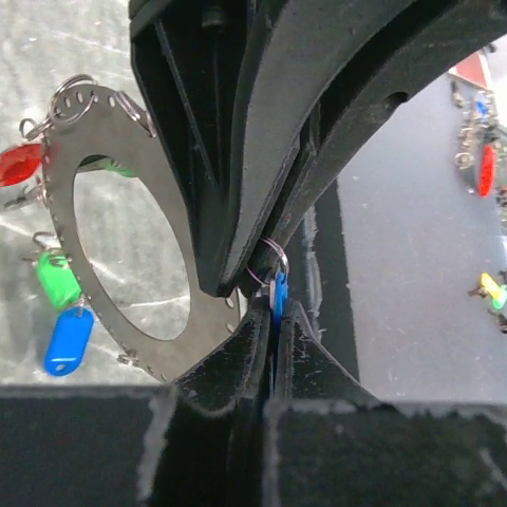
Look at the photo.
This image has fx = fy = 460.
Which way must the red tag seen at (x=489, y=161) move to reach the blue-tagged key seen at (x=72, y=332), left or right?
left
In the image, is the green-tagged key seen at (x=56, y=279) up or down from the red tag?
down
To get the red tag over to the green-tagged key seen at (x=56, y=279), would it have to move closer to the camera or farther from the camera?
closer
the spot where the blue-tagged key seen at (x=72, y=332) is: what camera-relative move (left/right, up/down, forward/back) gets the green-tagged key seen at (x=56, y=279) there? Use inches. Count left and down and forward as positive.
-0.5, 1.3, -0.1
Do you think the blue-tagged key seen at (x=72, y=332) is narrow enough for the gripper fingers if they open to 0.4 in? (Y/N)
N
